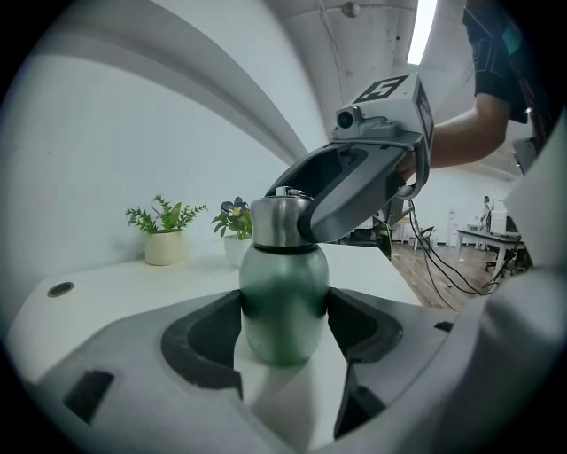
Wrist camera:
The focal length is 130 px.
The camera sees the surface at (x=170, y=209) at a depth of 311 millimetres.
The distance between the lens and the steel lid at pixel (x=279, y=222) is 76 millimetres.
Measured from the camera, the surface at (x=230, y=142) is 559 millimetres away.
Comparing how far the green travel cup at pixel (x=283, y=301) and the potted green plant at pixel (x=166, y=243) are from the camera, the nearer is the green travel cup.
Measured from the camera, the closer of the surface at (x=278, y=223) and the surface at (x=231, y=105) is the surface at (x=278, y=223).
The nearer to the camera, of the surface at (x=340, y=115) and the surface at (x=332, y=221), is the surface at (x=332, y=221).
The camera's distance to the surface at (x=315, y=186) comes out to 151 millimetres.
